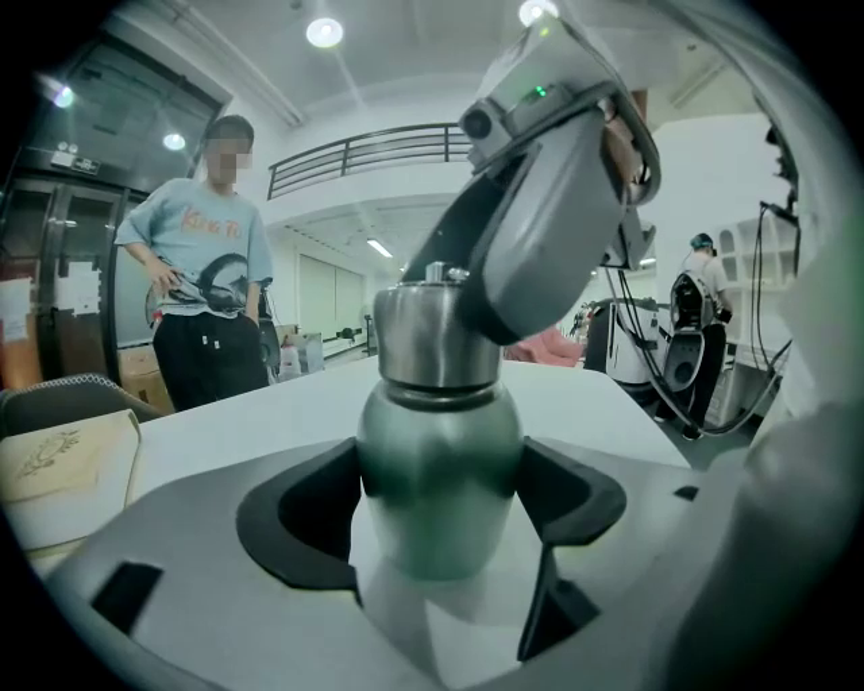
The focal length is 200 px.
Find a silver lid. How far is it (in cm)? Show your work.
Location: (427, 348)
Edge pixels: (437, 282), (437, 388)
Size in the image = 388 - 282 = 106 px
Actual size: about 3.5 cm
Distance = focal length * actual size / size in the image = 200 * 3.5 / 106 = 6.6 cm
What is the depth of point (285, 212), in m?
2.337
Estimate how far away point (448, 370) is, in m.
0.068
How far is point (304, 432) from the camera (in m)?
0.185
